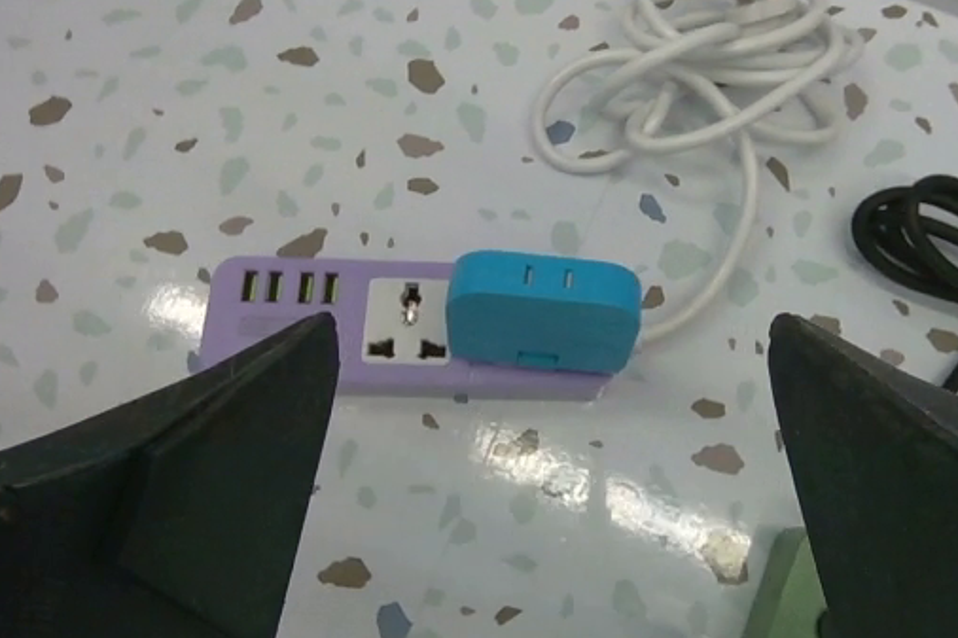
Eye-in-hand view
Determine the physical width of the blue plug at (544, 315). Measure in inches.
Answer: Roughly 2.5 inches
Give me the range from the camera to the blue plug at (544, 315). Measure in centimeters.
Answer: Roughly 24.2 centimeters
